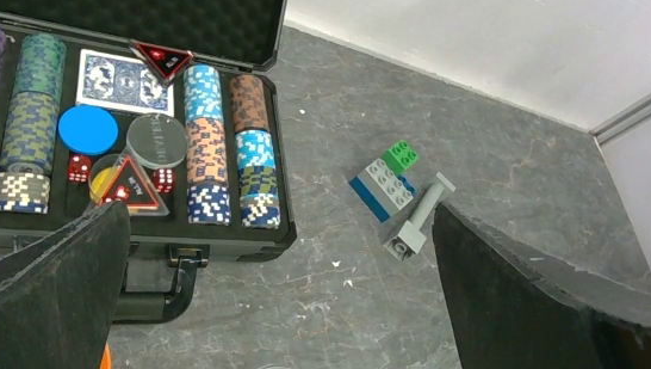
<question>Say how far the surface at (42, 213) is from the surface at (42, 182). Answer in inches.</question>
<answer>1.0</answer>
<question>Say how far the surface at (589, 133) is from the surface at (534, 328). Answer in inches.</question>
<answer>40.9</answer>
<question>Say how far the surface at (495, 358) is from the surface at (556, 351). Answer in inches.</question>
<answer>1.0</answer>
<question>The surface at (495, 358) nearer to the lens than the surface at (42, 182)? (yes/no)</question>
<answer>Yes.</answer>
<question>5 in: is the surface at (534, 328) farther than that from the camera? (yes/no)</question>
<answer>No.</answer>
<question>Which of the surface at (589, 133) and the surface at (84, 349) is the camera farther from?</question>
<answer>surface at (589, 133)</answer>
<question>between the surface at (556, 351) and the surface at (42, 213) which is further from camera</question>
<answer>surface at (42, 213)</answer>
